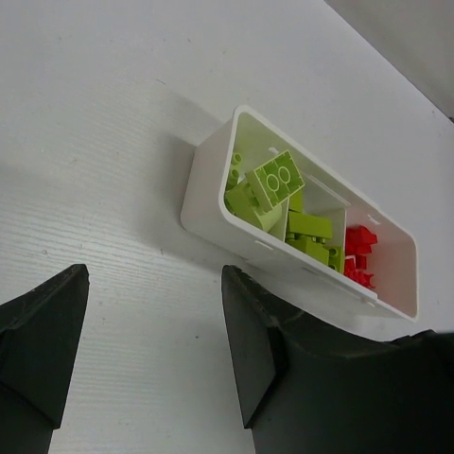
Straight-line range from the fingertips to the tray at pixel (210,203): 12 centimetres.
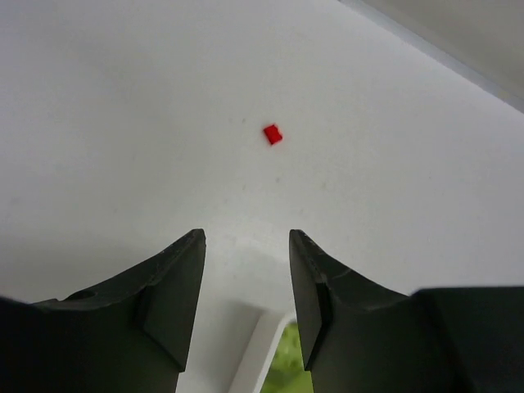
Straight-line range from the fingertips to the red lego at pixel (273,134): 14 centimetres.
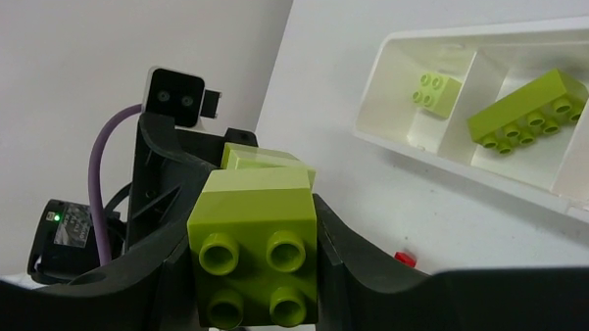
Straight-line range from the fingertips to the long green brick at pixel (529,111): 19 centimetres.
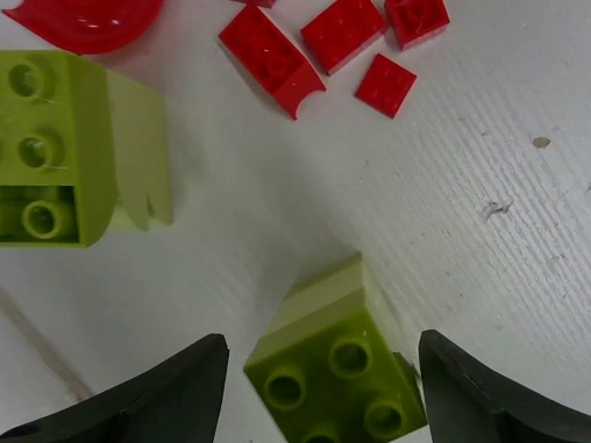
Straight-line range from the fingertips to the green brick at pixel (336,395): 5 centimetres.
